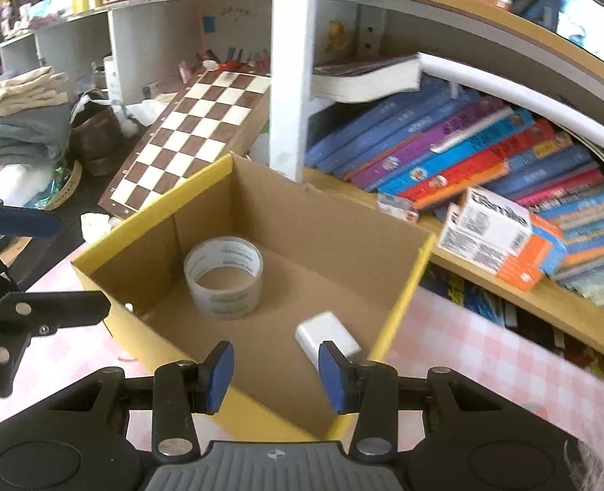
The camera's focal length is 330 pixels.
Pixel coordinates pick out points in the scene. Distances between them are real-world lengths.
How far does point x=496, y=134 sit from point x=45, y=129?
Answer: ~577 mm.
Are the camera and point x=174, y=397 less than 100 mm apart? True or false?
Answer: True.
What distance is there between point x=174, y=397 and point x=386, y=149?
Answer: ~414 mm.
What's the distance to point x=496, y=134 from the camera position?
Answer: ~338 mm.
Give me the range from the camera to point x=202, y=211.
Answer: ~361 mm.
Not the pixel distance, the real one: how far is point x=211, y=117 from point x=268, y=200?
Answer: ~156 mm.
